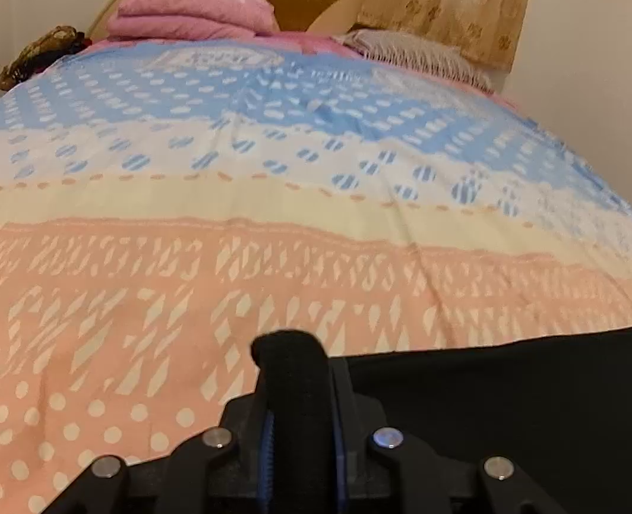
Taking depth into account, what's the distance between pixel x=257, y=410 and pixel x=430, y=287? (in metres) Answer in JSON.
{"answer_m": 0.199}
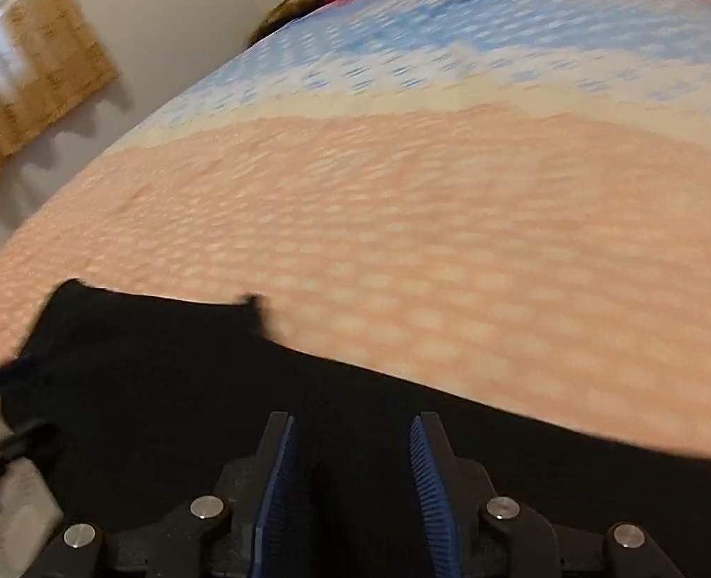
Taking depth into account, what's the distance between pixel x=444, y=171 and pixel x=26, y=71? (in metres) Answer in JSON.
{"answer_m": 1.628}
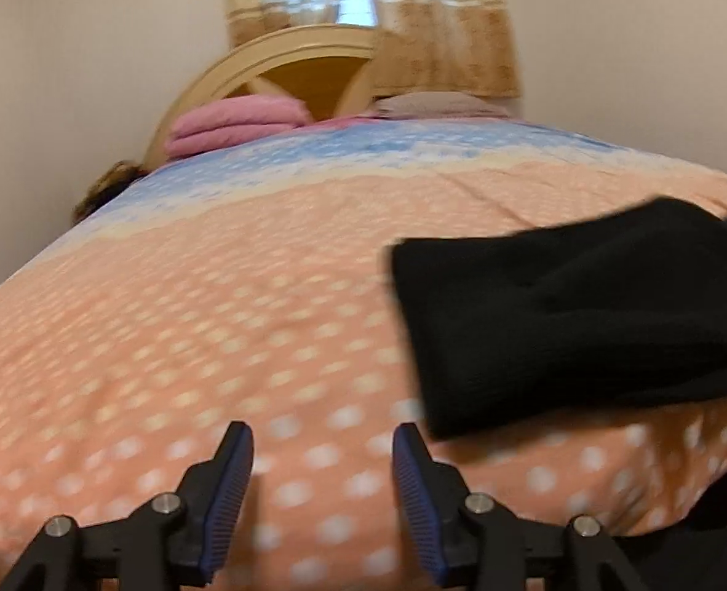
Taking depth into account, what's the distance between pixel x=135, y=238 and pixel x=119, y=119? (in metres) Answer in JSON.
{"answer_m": 1.693}
